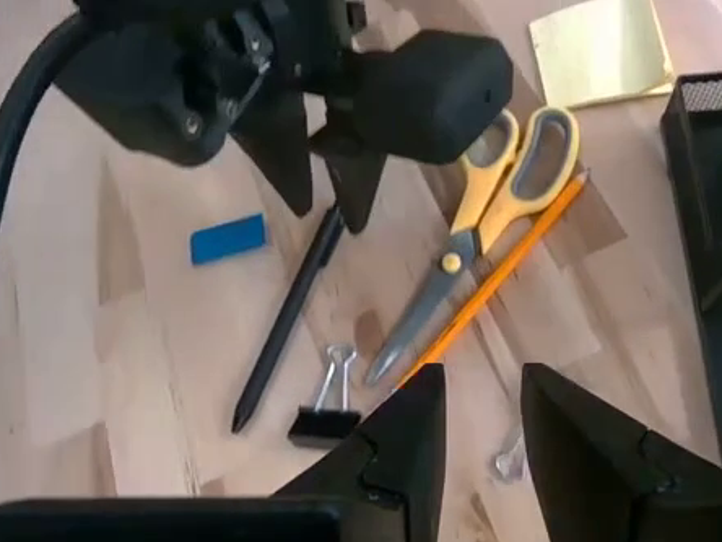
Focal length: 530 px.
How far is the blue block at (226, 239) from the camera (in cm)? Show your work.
Actual size ≈ 4.7 cm
Edge pixels: (190, 250), (264, 229)
Apparent size = √((264 − 190)² + (250 − 229)²) = 77 px
Depth = focal length × actual size / apparent size = 530 × 4.7 / 77 = 32.4 cm
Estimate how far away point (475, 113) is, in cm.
18.9
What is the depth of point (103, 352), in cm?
30.2
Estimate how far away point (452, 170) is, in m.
0.32
